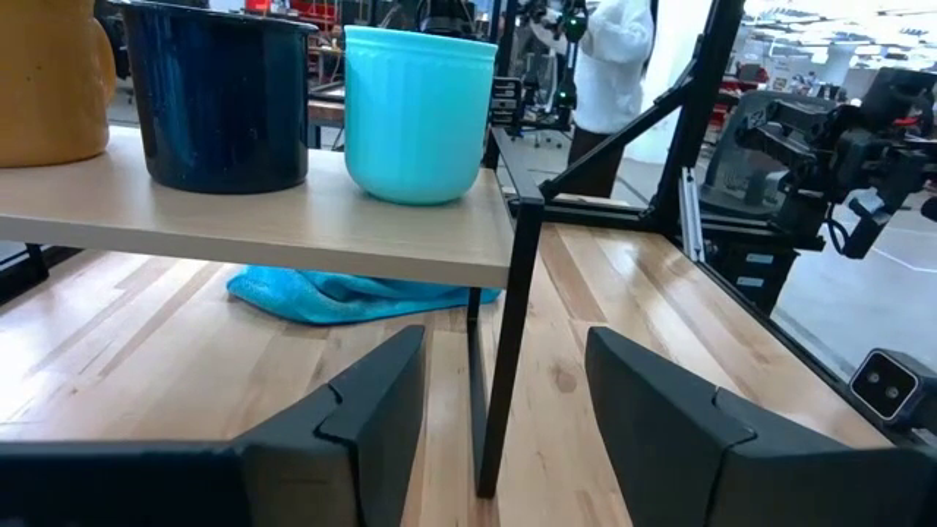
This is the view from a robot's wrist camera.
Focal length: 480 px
Getting the TCP in line with the handle located at (x=103, y=43) takes 253 mm to the left and 89 mm up.
The arm's lateral step to align the jaws with the blue cloth located at (x=314, y=297) is 158 mm to the left.
As shown by the wrist cam, the gripper reaches the amber mug located at (x=56, y=56) in aim by moving up.
Ignoring sideways offset, the blue cloth located at (x=314, y=297) is ahead of the fingertips along the approach axis by 307 mm.
Relative to the camera, the handle located at (x=103, y=43) sits at a depth of 308 mm.
In the pointing direction, the distance still to close between the jaws and the amber mug located at (x=56, y=56) is 189 mm.
